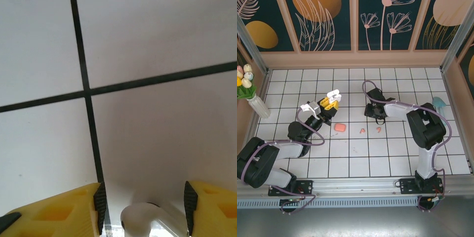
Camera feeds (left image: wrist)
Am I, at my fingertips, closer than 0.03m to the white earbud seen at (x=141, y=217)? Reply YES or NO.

YES.

